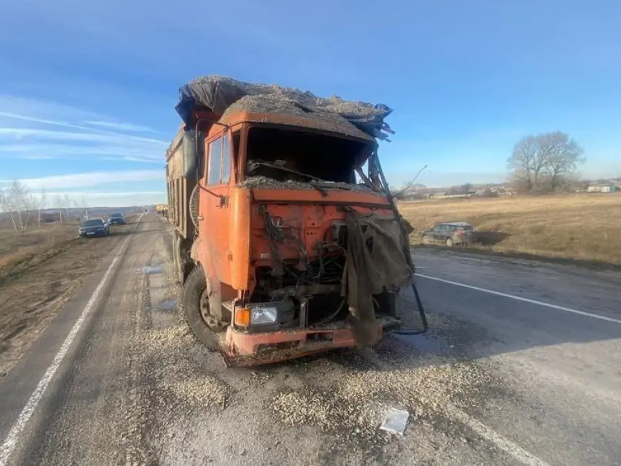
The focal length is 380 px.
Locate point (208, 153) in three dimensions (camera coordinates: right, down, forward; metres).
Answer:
(-1.39, -1.07, 4.93)

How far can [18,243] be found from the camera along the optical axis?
1511 inches

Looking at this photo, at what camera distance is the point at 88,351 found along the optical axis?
478 centimetres

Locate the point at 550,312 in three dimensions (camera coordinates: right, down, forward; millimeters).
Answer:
(3812, 1279, 6486)

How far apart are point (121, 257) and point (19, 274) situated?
386 cm

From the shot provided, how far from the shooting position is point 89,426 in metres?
3.06

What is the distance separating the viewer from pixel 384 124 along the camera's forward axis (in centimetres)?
541

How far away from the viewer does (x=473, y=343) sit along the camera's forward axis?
16.6ft

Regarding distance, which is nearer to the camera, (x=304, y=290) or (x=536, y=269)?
(x=304, y=290)

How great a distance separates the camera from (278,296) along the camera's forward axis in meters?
3.72

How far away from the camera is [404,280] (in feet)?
13.9

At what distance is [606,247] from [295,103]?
17643mm

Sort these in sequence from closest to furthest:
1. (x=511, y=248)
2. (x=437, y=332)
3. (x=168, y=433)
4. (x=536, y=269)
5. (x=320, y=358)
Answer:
(x=168, y=433)
(x=320, y=358)
(x=437, y=332)
(x=536, y=269)
(x=511, y=248)

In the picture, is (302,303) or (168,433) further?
(302,303)

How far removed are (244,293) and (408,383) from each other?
1.90 metres

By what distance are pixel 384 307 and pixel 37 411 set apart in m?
3.76

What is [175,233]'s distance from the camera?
8.70 metres

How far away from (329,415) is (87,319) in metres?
5.11

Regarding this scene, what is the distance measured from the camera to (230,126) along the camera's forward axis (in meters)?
4.14

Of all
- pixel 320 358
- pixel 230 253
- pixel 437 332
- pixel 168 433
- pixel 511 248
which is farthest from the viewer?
pixel 511 248

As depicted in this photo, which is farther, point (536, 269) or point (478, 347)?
point (536, 269)

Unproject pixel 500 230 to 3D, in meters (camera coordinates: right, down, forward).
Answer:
(11.57, -0.14, 24.58)

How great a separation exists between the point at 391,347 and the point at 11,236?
221 feet
